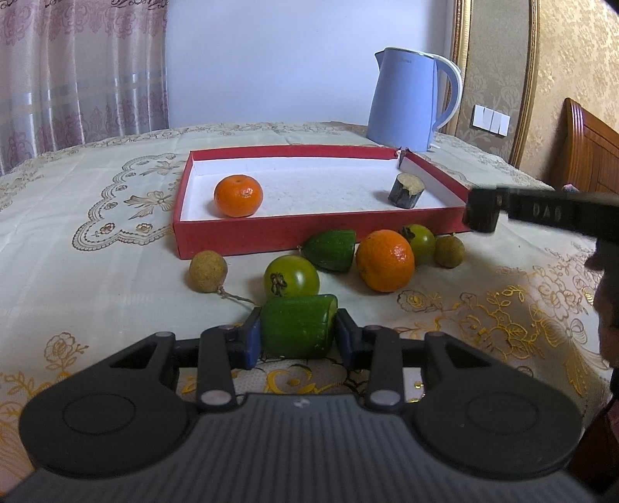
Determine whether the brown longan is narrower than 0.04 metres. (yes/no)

Yes.

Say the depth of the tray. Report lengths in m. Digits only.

0.218

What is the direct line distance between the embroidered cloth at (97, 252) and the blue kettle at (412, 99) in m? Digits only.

0.609

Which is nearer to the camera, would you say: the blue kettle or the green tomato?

green tomato

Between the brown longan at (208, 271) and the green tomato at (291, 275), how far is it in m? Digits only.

0.054

